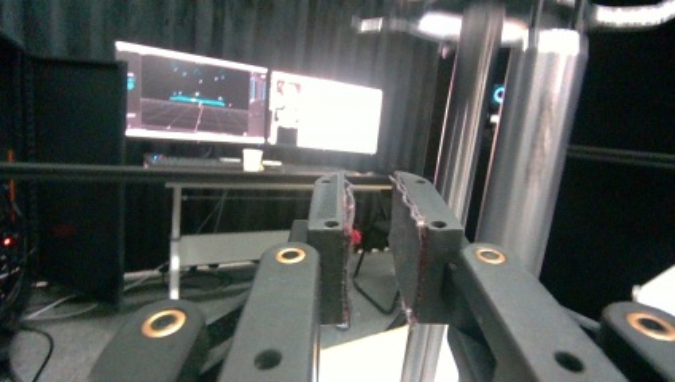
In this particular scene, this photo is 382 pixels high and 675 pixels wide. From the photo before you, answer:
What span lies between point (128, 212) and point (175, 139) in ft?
2.122

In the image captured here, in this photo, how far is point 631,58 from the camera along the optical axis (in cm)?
104.5

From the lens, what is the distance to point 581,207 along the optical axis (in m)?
1.167

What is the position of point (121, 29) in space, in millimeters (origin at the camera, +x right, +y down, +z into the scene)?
(-990, -744, 1573)

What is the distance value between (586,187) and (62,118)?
1941 millimetres

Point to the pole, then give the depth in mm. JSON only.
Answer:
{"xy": [468, 120], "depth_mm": 163}

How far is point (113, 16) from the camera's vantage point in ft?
5.085

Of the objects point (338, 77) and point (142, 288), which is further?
point (338, 77)

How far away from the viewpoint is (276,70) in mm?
1548

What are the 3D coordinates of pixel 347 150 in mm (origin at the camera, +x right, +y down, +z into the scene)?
(52, -211, 1785)

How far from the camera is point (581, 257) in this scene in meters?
1.169

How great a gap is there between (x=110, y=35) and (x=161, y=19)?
0.235 meters

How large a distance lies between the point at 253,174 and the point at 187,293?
98.0 cm

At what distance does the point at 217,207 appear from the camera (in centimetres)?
179.8

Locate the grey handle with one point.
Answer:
(530, 159)

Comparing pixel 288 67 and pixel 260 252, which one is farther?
pixel 288 67

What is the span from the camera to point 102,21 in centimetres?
153.5

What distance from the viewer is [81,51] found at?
151.9 centimetres

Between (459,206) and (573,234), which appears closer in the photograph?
(459,206)
